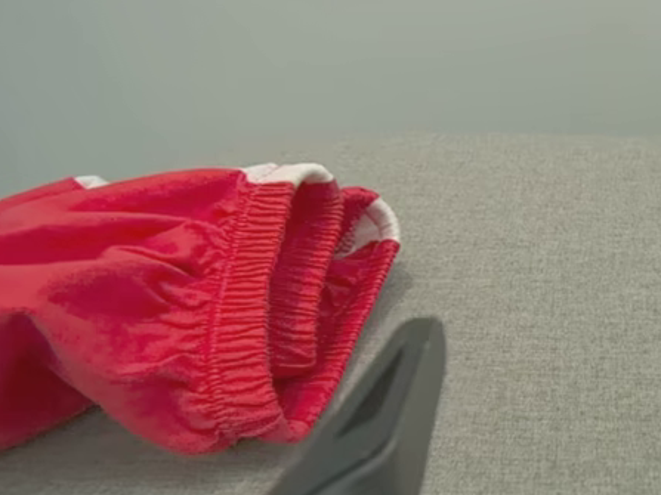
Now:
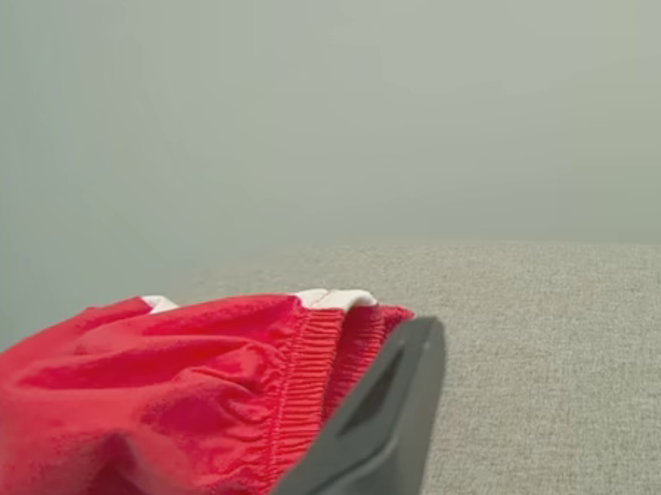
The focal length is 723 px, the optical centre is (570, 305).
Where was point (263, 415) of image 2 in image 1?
[202, 300]
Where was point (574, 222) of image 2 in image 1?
[566, 123]
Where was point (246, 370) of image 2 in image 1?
[182, 250]
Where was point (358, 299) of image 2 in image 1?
[311, 173]
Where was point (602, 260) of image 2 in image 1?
[593, 149]
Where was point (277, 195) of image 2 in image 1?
[249, 95]
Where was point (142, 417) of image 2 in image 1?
[53, 296]
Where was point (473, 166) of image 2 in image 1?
[458, 61]
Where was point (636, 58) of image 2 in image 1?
out of view
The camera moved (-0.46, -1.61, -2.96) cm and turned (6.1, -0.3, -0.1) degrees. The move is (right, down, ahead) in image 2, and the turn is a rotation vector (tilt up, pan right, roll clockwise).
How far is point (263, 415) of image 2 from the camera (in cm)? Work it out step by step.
Match in image 1: (202, 300)
Lens distortion: small
Without the rotation = (202, 300) rotated by (-6.1, 0.3, 0.1) degrees = (205, 376)
Parallax in x = 205 - 263 = -58 px
Pixels from centre = 205 - 570 = -365 px
Depth = (focal length * move right - pixels from centre * move ahead) / parallax = (723 * (-0.46) - (-365) * (-2.96)) / (-58) = (-332.58 - 1080.4) / (-58) = -1412.98 / (-58) = 24.4 cm
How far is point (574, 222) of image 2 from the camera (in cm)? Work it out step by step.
Match in image 1: (566, 123)
Lens distortion: small
Without the rotation = (566, 123) rotated by (-6.1, 0.3, 0.1) degrees = (570, 203)
Parallax in y = 203 - 222 = -19 px
Pixels from centre = 203 - 305 = -102 px
Depth = (focal length * move down - pixels from centre * move ahead) / parallax = (723 * (-1.61) - (-102) * (-2.96)) / (-19) = (-1164.03 - 301.92) / (-19) = -1465.95 / (-19) = 77.2 cm
